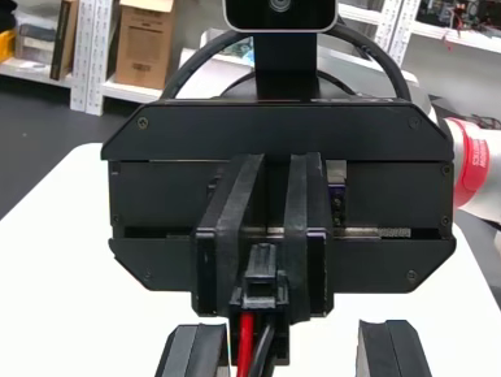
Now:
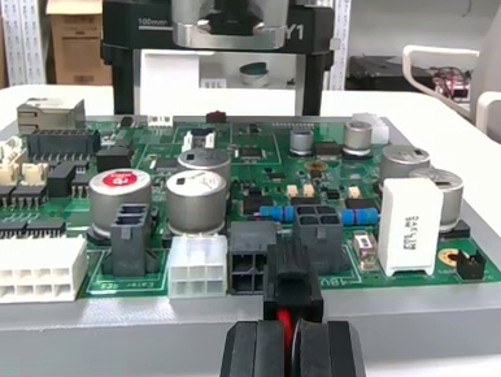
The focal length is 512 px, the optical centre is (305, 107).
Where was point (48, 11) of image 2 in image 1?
[122, 1]
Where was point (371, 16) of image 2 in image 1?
[425, 56]
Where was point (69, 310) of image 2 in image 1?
out of view
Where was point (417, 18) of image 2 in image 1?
[469, 67]
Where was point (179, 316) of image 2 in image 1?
out of view
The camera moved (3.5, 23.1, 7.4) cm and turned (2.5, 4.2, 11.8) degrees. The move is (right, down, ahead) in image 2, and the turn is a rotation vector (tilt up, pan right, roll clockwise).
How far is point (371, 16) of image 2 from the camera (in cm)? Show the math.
Same point in image 1: (425, 56)
Lens distortion: small
With the camera's turn undone = (425, 56) rotated by (-2.5, -4.2, -11.8) degrees = (375, 60)
Disparity in y = 60 - 16 = 44 px
Pixels from centre = 60 - 107 = -47 px
Depth = (focal length × move down - pixels from centre × move ahead) / disparity = (512 × 23.1 - (-47) × 7.4) / 44 = (11827.2 - (-347.8)) / 44 = 12175 / 44 = 276.7 cm
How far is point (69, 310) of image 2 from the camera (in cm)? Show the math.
Same point in image 1: out of view, so can't triangulate
Estimated depth ≈ 12.0 cm
